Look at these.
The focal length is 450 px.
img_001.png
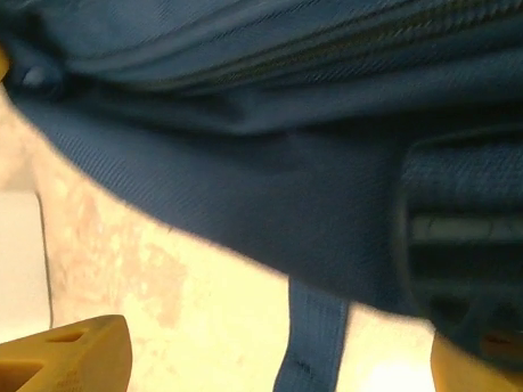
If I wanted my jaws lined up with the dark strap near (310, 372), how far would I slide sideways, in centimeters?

0.9 centimeters right

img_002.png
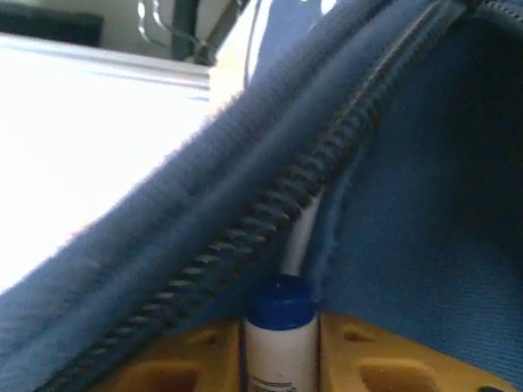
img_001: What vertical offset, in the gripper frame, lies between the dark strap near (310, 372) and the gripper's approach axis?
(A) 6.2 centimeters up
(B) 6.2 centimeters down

B

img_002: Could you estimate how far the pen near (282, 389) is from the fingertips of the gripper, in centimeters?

1.5 centimeters

